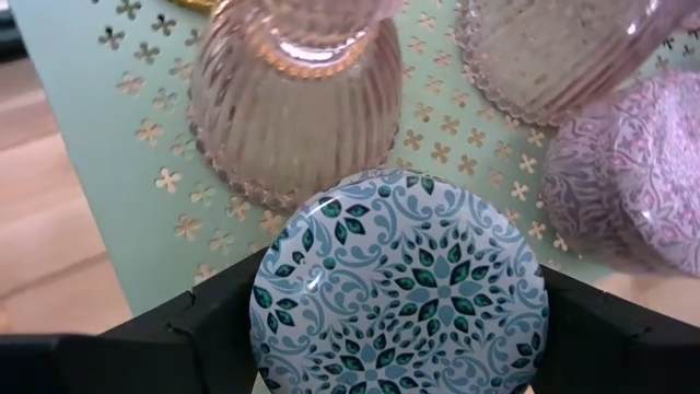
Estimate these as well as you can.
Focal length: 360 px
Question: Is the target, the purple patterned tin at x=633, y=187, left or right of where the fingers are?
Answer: right

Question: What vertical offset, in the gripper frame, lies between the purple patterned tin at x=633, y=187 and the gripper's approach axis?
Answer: up 0.027 m

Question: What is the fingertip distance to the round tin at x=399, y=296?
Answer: 0.036 m

